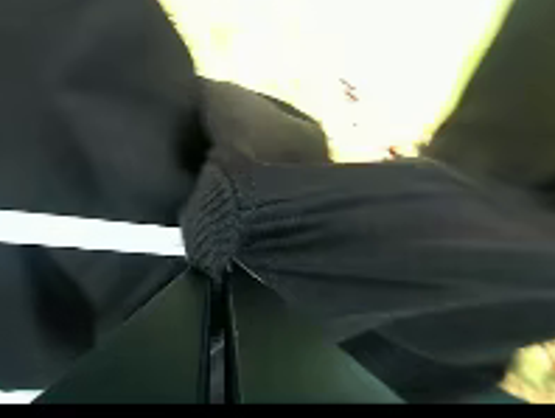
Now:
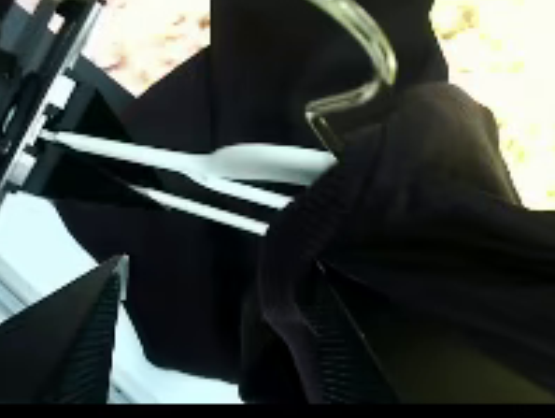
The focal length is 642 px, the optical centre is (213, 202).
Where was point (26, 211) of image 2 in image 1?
out of view
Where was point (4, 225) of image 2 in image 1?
out of view
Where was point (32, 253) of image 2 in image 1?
out of view
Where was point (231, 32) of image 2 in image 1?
out of view
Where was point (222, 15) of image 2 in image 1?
out of view
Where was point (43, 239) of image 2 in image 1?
out of view
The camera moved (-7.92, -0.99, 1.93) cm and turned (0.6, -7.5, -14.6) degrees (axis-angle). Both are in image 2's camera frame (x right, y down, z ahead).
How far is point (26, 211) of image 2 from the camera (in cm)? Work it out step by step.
Same point in image 1: out of view, so can't triangulate
Depth by eye ≈ 55.7 cm
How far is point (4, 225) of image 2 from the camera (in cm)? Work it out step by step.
Same point in image 1: out of view, so can't triangulate
Depth by eye ≈ 56.3 cm
